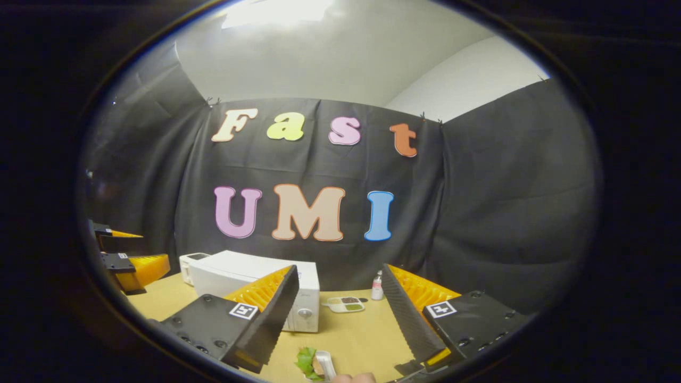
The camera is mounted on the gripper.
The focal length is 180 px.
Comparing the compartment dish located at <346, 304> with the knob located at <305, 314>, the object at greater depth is the compartment dish.
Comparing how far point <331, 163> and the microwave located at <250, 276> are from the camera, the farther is point <331, 163>.
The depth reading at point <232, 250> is 734 millimetres.
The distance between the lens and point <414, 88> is 1575 millimetres.
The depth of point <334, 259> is 832 millimetres.
